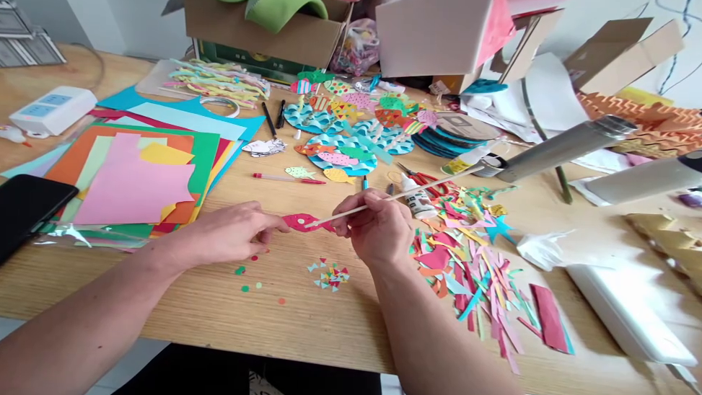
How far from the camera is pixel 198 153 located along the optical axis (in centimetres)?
31.2

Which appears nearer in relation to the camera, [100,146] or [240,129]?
[100,146]

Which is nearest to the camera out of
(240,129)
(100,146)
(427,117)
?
(100,146)

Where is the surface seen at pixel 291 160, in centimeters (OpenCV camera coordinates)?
(-10.7, -8.9, 39.9)

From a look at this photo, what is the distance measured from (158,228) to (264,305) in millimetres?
177

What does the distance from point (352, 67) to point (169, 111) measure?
1.648ft

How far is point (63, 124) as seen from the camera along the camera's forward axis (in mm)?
235

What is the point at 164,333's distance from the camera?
0.593ft

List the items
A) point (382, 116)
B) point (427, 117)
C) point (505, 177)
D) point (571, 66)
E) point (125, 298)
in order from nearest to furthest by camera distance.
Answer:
point (125, 298) → point (382, 116) → point (427, 117) → point (505, 177) → point (571, 66)

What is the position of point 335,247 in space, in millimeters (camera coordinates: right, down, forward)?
(-24, 94, 328)

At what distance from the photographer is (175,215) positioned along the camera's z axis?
0.240 metres

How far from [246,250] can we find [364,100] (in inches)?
17.67

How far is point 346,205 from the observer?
0.834 feet

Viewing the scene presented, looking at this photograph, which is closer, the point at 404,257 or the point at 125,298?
the point at 125,298

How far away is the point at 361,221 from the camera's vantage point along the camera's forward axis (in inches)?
11.55

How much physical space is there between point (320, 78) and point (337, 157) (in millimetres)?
242

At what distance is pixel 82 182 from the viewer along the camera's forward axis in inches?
8.21

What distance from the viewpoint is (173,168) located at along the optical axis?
0.905 feet

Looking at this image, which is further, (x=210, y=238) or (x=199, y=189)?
(x=199, y=189)

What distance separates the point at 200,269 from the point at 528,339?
0.429 m

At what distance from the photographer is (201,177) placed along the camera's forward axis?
0.290 meters

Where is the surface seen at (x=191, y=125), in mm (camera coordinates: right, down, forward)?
(-279, -173, 340)

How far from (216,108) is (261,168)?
221mm
